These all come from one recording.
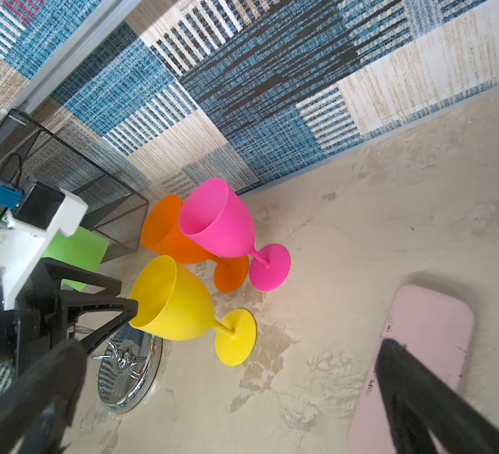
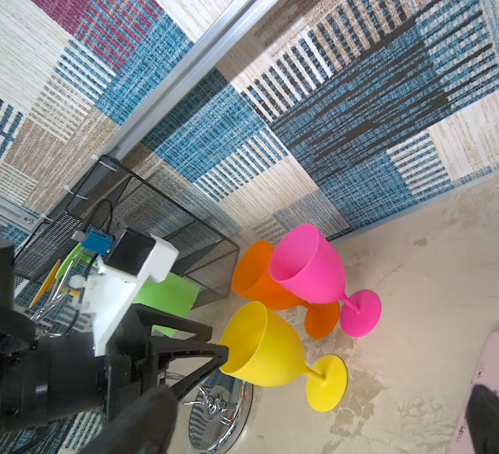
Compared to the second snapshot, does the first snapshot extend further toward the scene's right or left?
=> right
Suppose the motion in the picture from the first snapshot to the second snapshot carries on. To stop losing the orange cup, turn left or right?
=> right
